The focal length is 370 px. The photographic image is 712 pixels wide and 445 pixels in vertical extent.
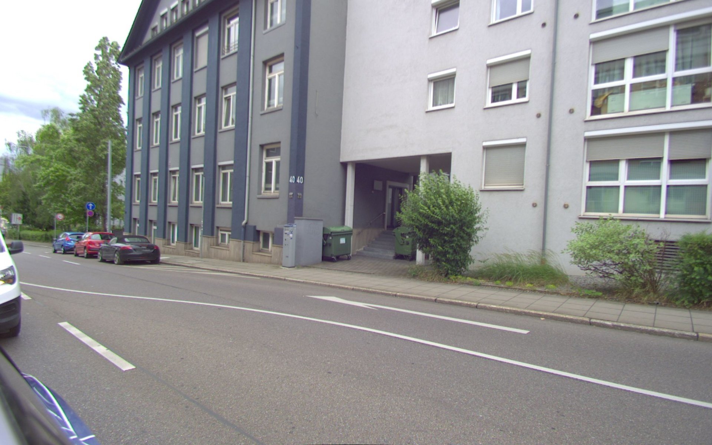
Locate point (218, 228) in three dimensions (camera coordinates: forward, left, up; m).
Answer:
(19.43, 6.95, -0.38)

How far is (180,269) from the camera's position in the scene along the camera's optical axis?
16.1m

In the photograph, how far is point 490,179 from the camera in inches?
496

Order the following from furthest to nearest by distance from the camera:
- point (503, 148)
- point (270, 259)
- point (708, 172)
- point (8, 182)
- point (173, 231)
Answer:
1. point (8, 182)
2. point (173, 231)
3. point (270, 259)
4. point (503, 148)
5. point (708, 172)

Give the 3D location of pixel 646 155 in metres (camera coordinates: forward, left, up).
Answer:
(9.85, -7.88, 1.69)

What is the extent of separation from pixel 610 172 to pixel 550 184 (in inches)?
59.3

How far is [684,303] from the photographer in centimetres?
728

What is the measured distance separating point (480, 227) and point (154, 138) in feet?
74.1

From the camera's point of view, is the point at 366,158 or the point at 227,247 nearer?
the point at 366,158

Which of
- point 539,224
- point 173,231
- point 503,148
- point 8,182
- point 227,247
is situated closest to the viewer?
point 539,224

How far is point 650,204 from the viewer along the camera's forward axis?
985cm

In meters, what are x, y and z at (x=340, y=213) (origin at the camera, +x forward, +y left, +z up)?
(17.22, 0.44, 0.35)

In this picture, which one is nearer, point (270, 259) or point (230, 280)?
point (230, 280)

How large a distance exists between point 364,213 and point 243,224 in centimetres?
584

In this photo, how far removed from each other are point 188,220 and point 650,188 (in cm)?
2087

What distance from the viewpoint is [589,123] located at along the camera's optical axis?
418 inches

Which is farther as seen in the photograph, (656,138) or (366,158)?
(366,158)

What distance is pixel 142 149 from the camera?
25657 millimetres

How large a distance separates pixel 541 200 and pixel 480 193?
1.93 meters

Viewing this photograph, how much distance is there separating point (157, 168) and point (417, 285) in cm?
2066

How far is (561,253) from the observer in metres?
10.8

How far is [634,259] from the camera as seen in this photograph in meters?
7.96

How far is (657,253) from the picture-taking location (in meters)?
7.93
